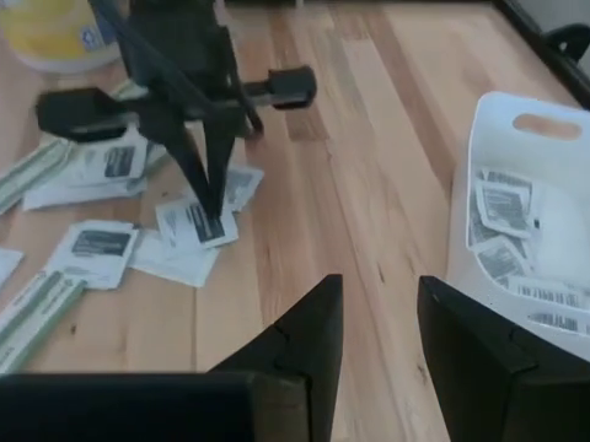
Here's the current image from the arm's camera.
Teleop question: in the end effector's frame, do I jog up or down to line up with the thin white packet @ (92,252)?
down

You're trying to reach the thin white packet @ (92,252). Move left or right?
left

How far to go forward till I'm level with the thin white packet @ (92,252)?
0.166 m

